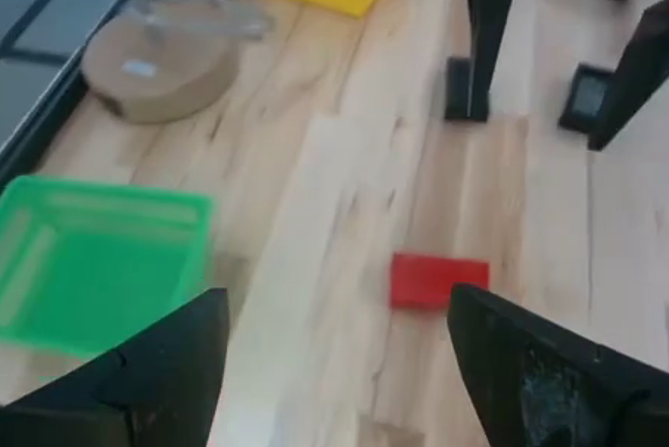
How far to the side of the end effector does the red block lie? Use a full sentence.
The arm's lateral step to align the jaws with the red block is 6.9 cm to the right.

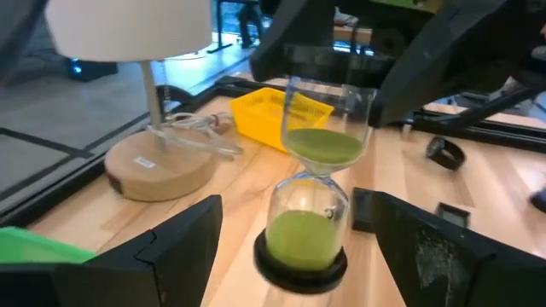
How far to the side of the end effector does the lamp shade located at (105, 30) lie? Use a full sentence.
The arm's lateral step to align the jaws with the lamp shade is 15.7 cm to the left.

